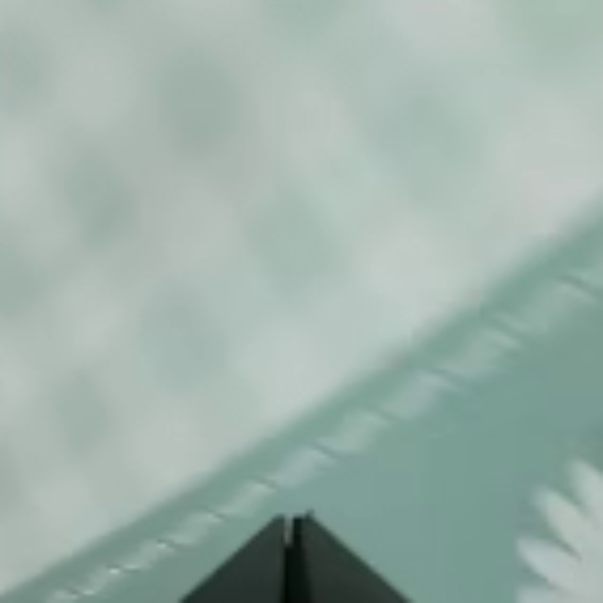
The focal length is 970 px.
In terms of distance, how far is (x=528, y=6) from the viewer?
41.5 cm

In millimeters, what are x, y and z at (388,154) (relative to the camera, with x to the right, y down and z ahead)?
(39, -65, 437)

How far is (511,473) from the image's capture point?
0.419m

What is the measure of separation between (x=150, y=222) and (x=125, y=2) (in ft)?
0.350

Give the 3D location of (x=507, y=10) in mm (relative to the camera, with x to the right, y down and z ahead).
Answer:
(86, -121, 417)

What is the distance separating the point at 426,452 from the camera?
1.425 feet

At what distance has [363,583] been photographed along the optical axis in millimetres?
156

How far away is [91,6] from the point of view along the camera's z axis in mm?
488

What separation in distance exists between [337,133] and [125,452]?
197 millimetres

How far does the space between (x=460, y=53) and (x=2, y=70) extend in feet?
0.790

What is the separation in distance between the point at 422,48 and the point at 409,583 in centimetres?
23.7

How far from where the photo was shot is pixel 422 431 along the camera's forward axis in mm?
435

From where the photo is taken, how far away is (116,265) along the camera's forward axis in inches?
19.61

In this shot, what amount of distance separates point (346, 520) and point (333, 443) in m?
0.036

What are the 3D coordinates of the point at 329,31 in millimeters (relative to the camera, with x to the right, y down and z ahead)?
(12, -120, 441)

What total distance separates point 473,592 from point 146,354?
0.650 feet

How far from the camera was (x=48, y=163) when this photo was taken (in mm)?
504

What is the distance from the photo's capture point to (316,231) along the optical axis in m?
0.453
